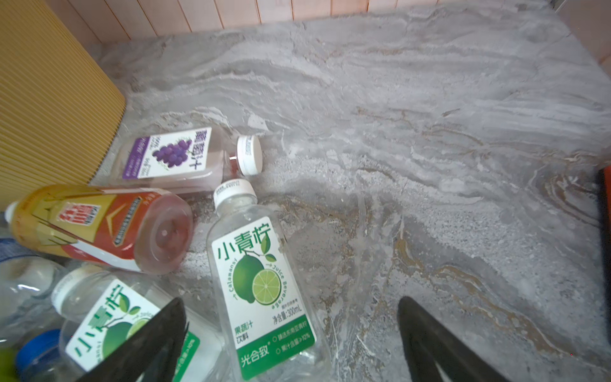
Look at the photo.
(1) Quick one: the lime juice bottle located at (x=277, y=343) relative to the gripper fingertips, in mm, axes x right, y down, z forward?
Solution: [-8, 47, 48]
